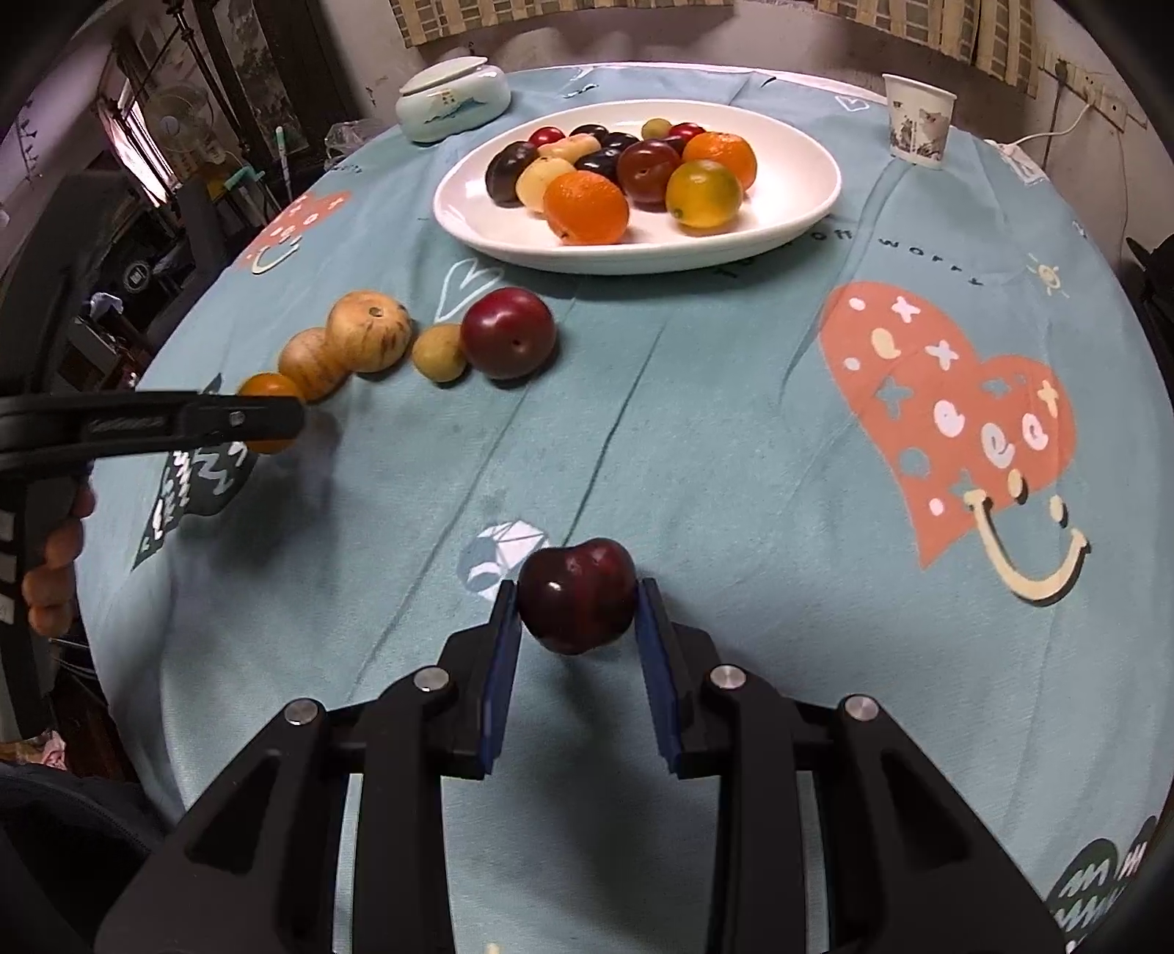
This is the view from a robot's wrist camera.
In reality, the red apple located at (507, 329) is 3.9 cm wide.
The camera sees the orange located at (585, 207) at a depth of 18.4 cm.
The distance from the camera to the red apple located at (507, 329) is 17.0 cm.
